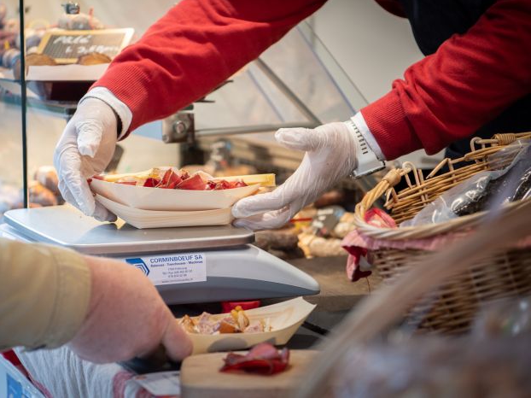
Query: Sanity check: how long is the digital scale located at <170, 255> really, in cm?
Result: about 35.0 centimetres
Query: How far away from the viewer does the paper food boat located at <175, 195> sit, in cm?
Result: about 130.1 centimetres
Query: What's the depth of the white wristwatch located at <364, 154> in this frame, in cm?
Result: about 140.9 centimetres
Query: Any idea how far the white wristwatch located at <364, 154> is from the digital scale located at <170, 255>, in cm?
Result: about 31.9 centimetres
